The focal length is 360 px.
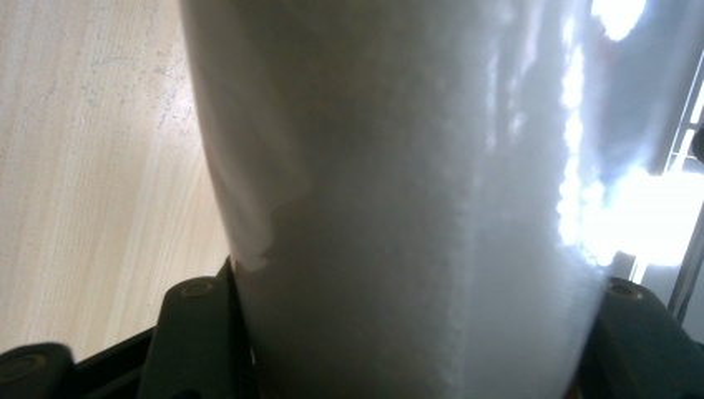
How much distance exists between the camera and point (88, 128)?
177 mm

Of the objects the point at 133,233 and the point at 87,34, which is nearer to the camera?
the point at 87,34

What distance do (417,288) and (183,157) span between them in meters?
0.244

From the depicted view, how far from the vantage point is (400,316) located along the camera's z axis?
2.26 inches

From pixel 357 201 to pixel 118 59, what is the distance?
0.622 ft

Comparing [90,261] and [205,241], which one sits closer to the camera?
[90,261]

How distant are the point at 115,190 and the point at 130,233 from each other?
0.034m

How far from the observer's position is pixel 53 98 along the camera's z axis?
156 millimetres

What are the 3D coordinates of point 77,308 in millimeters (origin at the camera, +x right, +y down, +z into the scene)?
(-153, 61, 199)

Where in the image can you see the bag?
(399, 190)

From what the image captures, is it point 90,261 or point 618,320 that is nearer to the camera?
point 618,320

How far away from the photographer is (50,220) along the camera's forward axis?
16.9 cm

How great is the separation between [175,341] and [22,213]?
0.148 meters

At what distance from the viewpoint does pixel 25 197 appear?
156mm

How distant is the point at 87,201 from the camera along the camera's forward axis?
0.614 ft

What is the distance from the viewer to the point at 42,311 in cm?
17.8

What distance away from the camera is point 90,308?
8.20 inches

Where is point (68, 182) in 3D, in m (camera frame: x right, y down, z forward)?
(-0.137, -0.008, 0.174)
